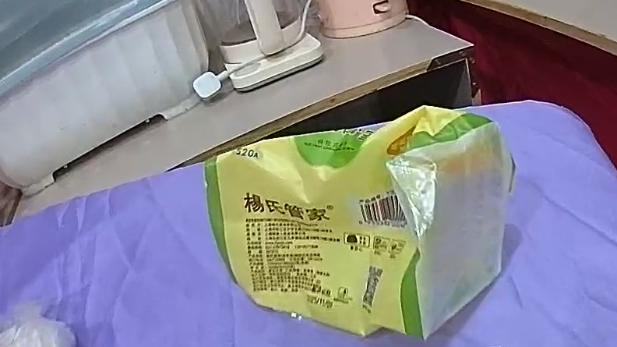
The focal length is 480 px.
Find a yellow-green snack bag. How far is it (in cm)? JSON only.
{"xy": [353, 230], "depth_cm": 24.9}
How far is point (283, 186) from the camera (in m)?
0.249
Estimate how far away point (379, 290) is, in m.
0.242
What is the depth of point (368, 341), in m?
0.266
